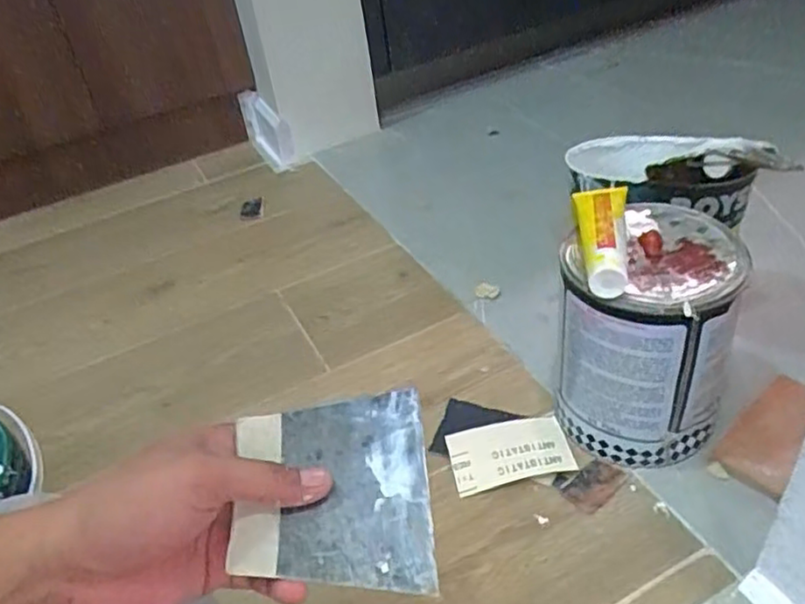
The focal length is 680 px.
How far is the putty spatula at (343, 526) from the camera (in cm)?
35.3
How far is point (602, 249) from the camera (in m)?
0.604
